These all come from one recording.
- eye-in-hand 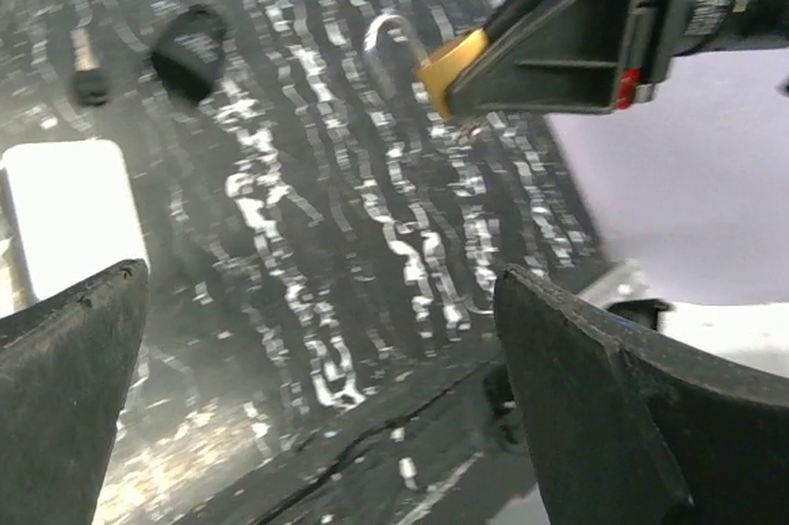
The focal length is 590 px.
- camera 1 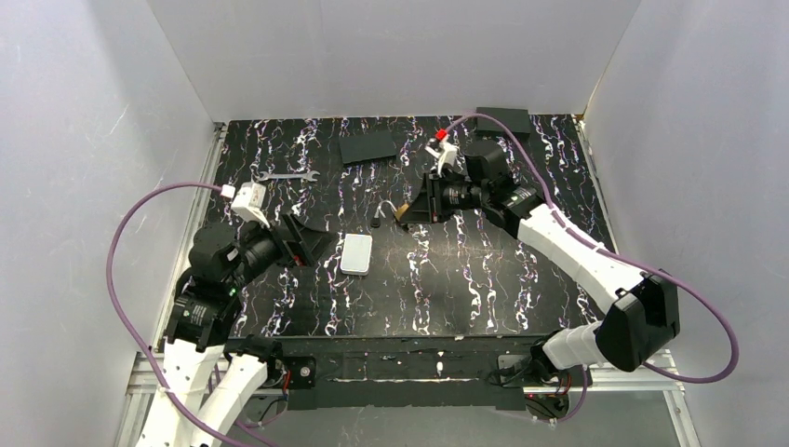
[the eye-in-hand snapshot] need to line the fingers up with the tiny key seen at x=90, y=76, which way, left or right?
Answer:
Left.
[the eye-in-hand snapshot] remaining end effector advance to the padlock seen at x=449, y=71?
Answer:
5.6 in.
